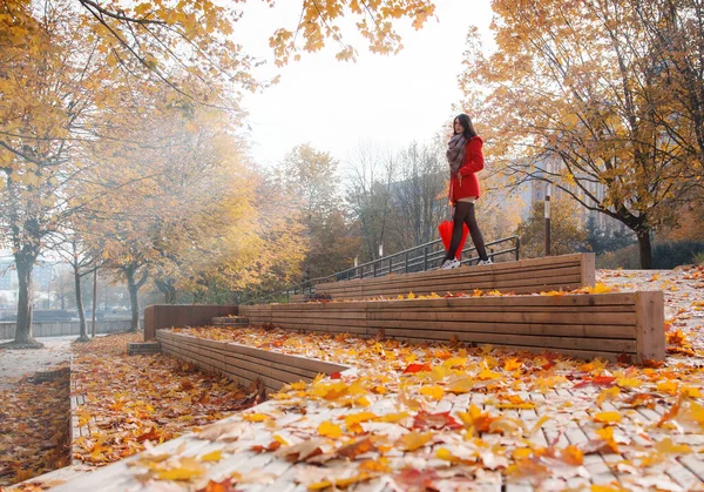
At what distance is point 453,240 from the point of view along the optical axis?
8180 millimetres

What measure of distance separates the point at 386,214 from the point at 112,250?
21454 millimetres

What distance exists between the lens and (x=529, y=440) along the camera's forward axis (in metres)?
2.09

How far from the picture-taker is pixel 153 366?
949cm

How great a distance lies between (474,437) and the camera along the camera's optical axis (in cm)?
212

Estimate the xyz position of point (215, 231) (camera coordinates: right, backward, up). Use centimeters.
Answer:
(-490, -1944, 50)

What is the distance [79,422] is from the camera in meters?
4.96

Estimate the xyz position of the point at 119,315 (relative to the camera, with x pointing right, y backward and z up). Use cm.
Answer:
(-3249, -7569, -966)

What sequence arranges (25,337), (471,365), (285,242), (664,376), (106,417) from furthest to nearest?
(285,242) > (25,337) > (106,417) > (471,365) > (664,376)

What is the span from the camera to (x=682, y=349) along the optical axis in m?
3.99

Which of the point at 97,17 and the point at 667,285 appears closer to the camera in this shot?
the point at 97,17

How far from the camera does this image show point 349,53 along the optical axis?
22.1ft

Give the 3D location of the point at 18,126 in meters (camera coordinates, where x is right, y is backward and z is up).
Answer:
(-4.88, -7.94, 1.75)

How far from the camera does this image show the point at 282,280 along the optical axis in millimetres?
27812

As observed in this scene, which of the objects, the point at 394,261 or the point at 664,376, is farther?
the point at 394,261

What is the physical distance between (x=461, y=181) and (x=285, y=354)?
3826mm

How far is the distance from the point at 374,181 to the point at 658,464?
1391 inches

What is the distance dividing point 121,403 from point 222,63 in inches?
194

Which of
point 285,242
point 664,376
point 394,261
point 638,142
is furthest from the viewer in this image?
point 394,261

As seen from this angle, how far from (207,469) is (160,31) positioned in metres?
7.05

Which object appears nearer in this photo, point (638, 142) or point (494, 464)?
point (494, 464)

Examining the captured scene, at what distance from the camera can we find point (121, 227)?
14.6 metres

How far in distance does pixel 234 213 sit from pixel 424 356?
16.3 meters
